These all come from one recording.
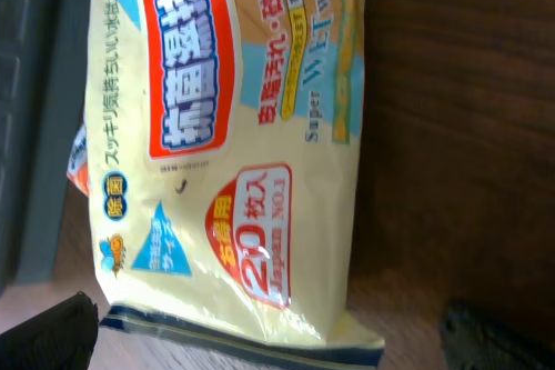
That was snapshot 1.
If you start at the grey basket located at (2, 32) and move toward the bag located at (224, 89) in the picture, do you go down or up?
down
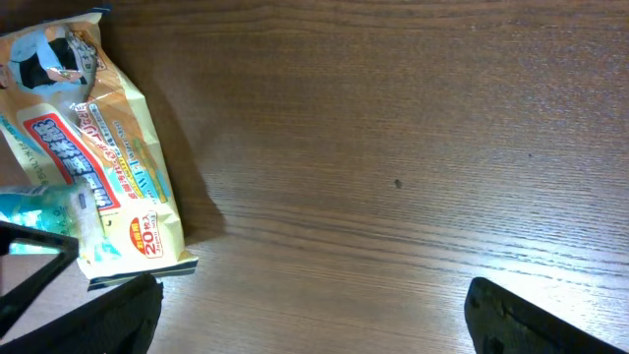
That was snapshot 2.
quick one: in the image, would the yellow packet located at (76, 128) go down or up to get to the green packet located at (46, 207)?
down
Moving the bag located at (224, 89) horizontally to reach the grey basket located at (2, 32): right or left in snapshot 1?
left
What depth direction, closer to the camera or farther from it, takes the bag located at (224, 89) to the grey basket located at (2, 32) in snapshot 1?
farther
